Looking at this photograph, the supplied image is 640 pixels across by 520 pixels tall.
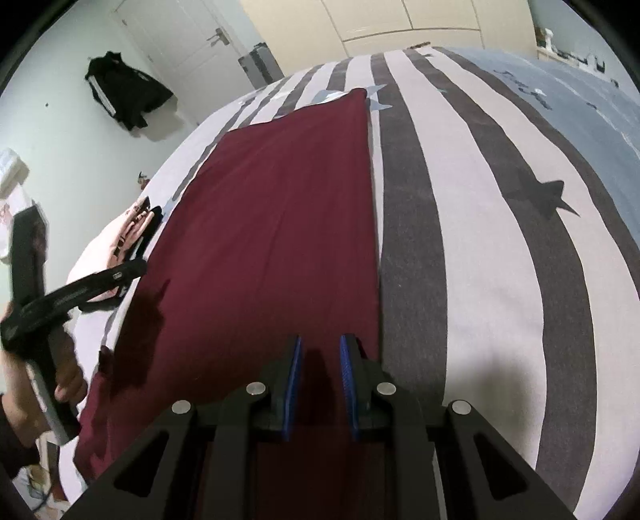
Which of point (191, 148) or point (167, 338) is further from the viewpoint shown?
point (191, 148)

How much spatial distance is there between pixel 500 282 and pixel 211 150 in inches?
20.27

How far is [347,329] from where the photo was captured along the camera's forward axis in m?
0.14

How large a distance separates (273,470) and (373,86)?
19.25 inches

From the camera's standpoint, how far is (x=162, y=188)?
0.45m

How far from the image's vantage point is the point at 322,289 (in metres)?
0.16

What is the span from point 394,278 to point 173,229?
0.27m

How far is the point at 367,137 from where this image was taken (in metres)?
0.23

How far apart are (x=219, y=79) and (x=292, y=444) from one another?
8.027 ft

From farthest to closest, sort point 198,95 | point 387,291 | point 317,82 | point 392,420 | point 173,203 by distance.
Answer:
point 198,95, point 317,82, point 173,203, point 387,291, point 392,420

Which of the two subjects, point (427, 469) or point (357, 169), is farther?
point (357, 169)

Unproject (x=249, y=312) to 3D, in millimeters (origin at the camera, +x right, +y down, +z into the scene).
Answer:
(-51, 25, 168)

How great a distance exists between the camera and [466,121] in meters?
0.19

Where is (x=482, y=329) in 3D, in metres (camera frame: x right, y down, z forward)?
(0.080, 0.026, 0.101)

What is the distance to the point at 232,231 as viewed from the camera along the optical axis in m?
0.22

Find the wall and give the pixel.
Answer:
(67,140)

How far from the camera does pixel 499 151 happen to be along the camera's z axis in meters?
0.15

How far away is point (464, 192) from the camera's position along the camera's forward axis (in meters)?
0.15
